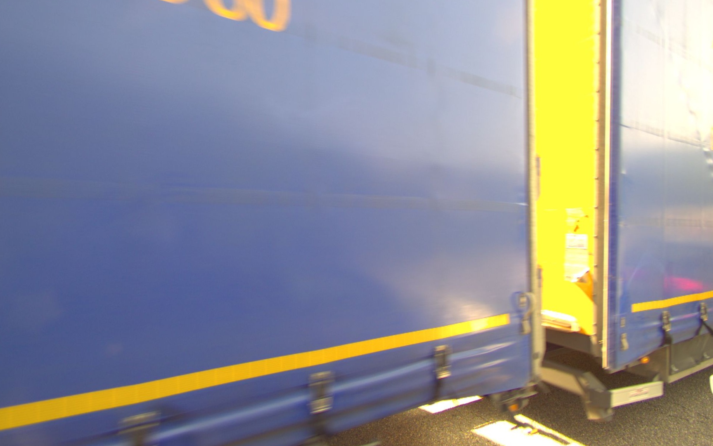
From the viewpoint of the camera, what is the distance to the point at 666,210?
8.72 feet

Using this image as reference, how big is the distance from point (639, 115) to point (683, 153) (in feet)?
1.90

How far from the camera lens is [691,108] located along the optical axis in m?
2.84

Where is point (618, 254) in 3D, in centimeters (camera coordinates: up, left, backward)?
(-23, -203, -274)

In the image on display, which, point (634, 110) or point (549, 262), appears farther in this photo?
point (634, 110)

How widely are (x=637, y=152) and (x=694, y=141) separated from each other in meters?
0.76

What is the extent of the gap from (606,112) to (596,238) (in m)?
0.92

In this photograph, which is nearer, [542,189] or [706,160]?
[542,189]

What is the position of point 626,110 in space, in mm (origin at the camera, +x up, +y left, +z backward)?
(791, -2066, -2718)

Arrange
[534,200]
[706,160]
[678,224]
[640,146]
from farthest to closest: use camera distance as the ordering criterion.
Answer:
[706,160]
[678,224]
[640,146]
[534,200]

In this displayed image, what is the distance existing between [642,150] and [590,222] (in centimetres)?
62

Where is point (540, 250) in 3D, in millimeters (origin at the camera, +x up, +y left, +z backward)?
(-150, -1093, -2083)

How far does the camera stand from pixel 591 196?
2.91m

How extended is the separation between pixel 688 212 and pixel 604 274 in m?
0.83

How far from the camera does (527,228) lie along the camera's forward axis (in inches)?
80.0

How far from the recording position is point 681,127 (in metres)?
2.78

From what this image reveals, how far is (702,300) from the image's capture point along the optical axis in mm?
2939

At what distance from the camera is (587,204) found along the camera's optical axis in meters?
2.93

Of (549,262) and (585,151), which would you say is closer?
(549,262)

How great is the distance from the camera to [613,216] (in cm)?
278

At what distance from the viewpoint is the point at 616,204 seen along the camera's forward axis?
9.14 feet

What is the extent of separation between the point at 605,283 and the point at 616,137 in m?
1.06

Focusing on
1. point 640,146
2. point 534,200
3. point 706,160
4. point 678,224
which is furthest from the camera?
point 706,160
